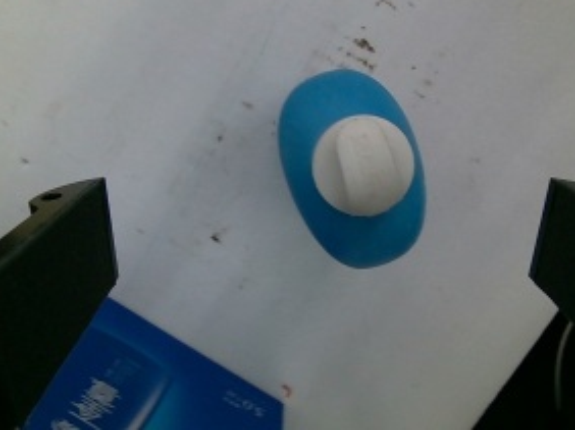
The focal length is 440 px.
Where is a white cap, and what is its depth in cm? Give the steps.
Location: (363, 153)
Edges: (312, 165), (412, 165)
Size in the image = 412 − 312 = 100 px
Real size ≈ 3.1 cm
Distance from the camera = focal length × real size ÷ size in the image = 440 × 3.1 ÷ 100 = 13.6 cm
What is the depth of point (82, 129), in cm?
32.6
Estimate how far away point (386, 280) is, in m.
0.338
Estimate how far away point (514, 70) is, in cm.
31.8
